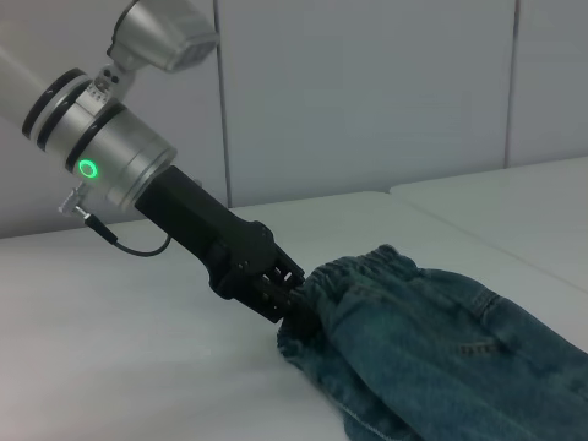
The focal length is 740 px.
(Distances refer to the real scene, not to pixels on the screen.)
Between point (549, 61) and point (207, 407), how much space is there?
2.222ft

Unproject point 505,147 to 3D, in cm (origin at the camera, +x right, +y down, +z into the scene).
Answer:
(27.7, -9.6, 97.1)

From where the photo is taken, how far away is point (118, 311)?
0.62 m

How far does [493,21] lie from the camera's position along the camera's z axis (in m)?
0.89

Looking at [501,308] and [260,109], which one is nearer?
[501,308]

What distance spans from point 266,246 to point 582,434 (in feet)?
0.72

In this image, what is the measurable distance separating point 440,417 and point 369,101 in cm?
52.7

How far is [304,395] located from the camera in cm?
48.3

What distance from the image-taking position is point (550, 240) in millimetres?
738

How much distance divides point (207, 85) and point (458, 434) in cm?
51.8

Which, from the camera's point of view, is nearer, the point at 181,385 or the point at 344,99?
the point at 181,385

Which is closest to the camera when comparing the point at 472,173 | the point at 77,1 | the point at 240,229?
the point at 240,229

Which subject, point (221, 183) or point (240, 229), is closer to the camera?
point (240, 229)

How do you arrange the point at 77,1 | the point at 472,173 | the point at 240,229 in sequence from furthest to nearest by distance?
the point at 472,173, the point at 77,1, the point at 240,229

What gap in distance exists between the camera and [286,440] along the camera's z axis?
0.43 metres

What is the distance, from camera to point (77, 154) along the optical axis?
17.82 inches

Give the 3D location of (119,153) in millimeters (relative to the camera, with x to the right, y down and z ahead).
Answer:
(-106, -41, 454)

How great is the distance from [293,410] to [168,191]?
159 mm

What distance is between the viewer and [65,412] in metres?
0.48

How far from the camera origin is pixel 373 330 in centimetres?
48.9

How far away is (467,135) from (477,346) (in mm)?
503

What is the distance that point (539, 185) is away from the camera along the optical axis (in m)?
0.92

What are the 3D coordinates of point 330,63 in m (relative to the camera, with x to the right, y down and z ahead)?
(0.041, -0.180, 0.850)
